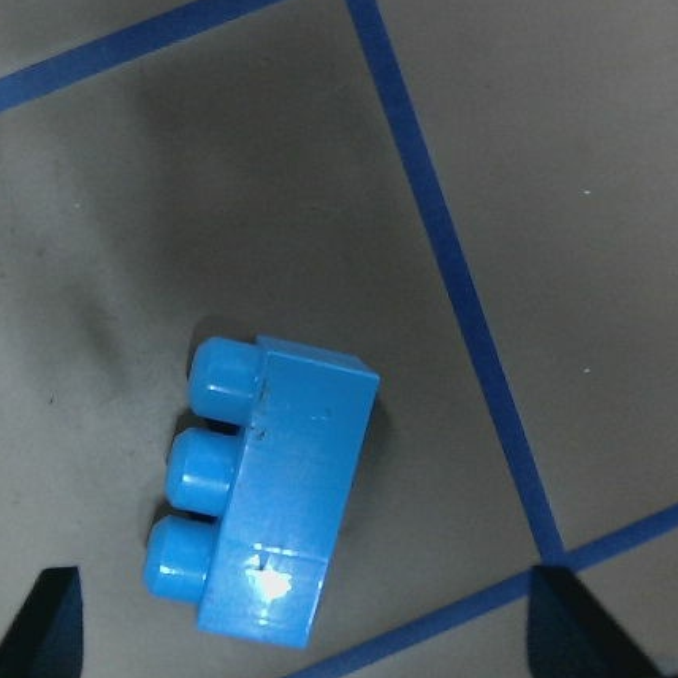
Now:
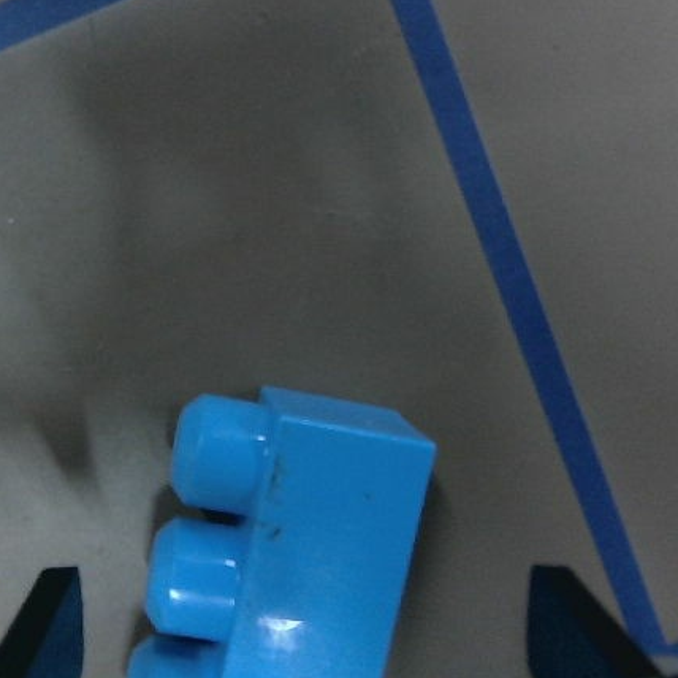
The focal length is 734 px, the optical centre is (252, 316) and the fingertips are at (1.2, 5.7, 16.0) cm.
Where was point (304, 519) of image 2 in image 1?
[282, 427]
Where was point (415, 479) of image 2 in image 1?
[364, 401]
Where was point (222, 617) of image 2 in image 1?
[220, 497]
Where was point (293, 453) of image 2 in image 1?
[276, 378]
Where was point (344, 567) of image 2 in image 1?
[310, 464]
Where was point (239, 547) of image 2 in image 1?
[235, 448]
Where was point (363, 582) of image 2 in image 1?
[323, 474]
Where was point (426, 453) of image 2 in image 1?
[373, 383]
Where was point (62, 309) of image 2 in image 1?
[112, 272]
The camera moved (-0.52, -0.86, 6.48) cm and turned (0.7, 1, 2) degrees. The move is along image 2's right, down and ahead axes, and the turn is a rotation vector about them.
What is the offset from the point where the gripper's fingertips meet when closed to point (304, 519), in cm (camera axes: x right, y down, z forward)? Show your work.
Match in image 1: (282, 427)
Lens distortion: small
With the camera's turn undone = (282, 427) rotated by (-0.7, -1, -2) degrees = (273, 435)
Disparity in y = 435 - 519 = -84 px
Pixels from centre = 435 - 316 = 119 px
Depth = (focal length * move down - pixels from centre * move ahead) / disparity = (734 * (-0.86) - 119 * 6.48) / (-84) = (-631.24 - 771.12) / (-84) = -1402.36 / (-84) = 16.7 cm
Right of the camera = (x - centre x) * depth / focal length = (304 - 252) * 16.7 / 734 = 1.2 cm
Down from the camera = (y - centre y) * depth / focal length = (519 - 316) * 16.7 / 734 = 4.6 cm
From the fingertips = (right, down, depth) - fingertips = (1.2, 4.6, 16.7) - (1.2, 5.7, 16.0) = (0.0, -1.1, 0.7) cm
Between the fingers? maybe
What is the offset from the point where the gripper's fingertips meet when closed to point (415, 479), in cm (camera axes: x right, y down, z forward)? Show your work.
Match in image 1: (364, 401)
Lens distortion: small
With the camera's turn undone = (364, 401) rotated by (-0.7, -1, -2) degrees = (354, 406)
Disparity in y = 406 - 479 = -73 px
Pixels from centre = 406 - 316 = 90 px
Depth = (focal length * move down - pixels from centre * move ahead) / disparity = (734 * (-0.86) - 90 * 6.48) / (-73) = (-631.24 - 583.2) / (-73) = -1214.44 / (-73) = 16.6 cm
Right of the camera = (x - centre x) * depth / focal length = (415 - 252) * 16.6 / 734 = 3.7 cm
Down from the camera = (y - centre y) * depth / focal length = (479 - 316) * 16.6 / 734 = 3.7 cm
From the fingertips = (right, down, depth) - fingertips = (3.7, 3.7, 16.6) - (1.2, 5.7, 16.0) = (2.5, -2.0, 0.6) cm
Between the fingers? no
